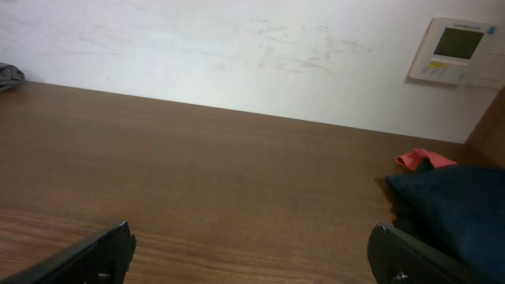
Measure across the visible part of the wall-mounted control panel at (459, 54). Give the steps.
True size ≈ 12.8 cm
Opposite edges: (456, 83), (463, 21)
Apparent size = sqrt((463 - 456)^2 + (83 - 21)^2) = 62 px
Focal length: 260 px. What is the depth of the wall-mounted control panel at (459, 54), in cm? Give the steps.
Depth = focal length * true size / apparent size = 260 * 12.8 / 62 = 53.7 cm
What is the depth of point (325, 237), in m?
0.319
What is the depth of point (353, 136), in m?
0.590
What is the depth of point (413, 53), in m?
0.546
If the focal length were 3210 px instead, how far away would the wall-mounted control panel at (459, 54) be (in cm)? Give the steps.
Depth = focal length * true size / apparent size = 3210 * 12.8 / 62 = 662.7 cm
